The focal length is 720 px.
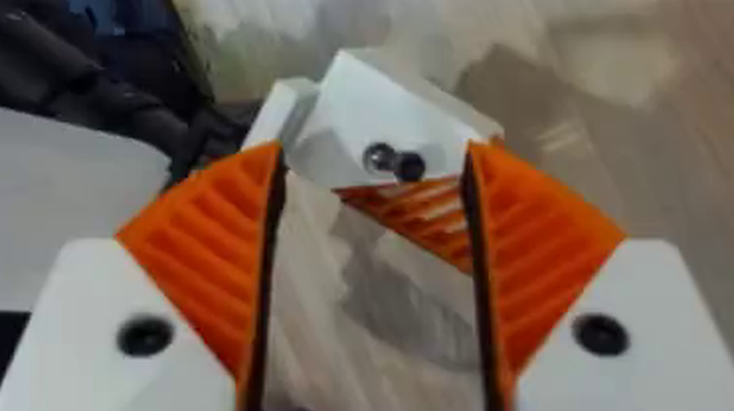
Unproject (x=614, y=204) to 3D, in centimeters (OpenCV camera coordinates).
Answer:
(12.2, -0.1, 36.2)

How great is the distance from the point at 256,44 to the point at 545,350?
0.34 m

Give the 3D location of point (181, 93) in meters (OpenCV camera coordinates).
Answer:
(-0.106, -0.064, 0.407)

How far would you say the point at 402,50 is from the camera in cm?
38.7

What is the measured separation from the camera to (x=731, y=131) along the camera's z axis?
0.33m

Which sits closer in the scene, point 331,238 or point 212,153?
point 212,153

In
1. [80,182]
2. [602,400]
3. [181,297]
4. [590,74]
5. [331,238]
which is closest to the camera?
[602,400]

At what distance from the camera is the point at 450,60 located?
377 millimetres

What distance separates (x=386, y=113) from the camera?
0.21m

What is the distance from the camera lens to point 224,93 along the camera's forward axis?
0.44m

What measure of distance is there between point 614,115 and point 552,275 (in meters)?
0.24

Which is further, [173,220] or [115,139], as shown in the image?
[115,139]

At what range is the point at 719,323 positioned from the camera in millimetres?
356

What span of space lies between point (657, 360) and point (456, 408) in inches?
12.92

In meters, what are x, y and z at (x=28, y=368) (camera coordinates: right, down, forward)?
(-0.051, 0.025, 0.111)

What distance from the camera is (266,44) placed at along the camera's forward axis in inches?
16.49

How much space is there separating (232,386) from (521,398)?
42 millimetres

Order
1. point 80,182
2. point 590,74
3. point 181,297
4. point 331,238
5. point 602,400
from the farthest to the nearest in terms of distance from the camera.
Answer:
1. point 331,238
2. point 590,74
3. point 80,182
4. point 181,297
5. point 602,400

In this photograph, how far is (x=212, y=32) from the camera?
431mm

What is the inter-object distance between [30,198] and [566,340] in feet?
0.50

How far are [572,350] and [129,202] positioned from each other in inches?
5.85

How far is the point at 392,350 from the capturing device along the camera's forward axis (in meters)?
0.43
